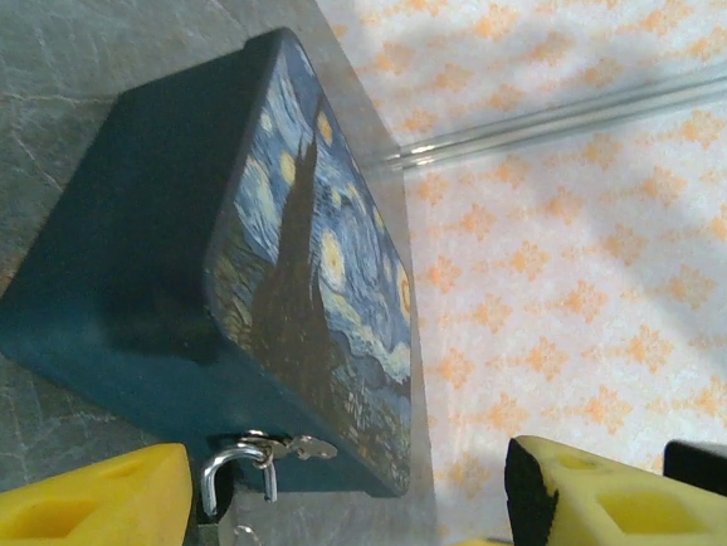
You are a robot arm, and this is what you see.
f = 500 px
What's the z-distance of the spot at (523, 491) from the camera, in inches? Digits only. 3.3
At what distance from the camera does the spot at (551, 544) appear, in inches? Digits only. 2.8
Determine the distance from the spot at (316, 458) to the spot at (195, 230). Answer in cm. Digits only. 10.1
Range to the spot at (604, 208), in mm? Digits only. 702
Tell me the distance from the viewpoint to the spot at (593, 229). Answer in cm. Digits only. 70.0
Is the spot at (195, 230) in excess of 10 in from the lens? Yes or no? no
